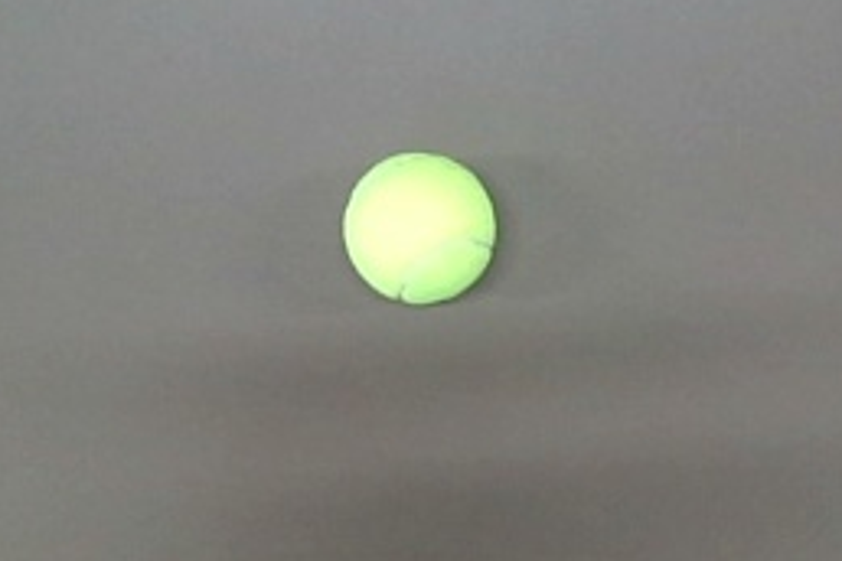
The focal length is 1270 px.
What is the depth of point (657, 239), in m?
0.591
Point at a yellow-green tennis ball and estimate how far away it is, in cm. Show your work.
Position in the image: (416, 226)
Opposite edges: (344, 229), (494, 229)
Apparent size = 494 − 344 = 150 px
Physical size ≈ 6.5 cm
Distance from the camera = focal length × physical size / apparent size = 1270 × 6.5 / 150 = 55.0 cm
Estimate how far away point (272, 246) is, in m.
0.594
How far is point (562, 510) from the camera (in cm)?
61.1
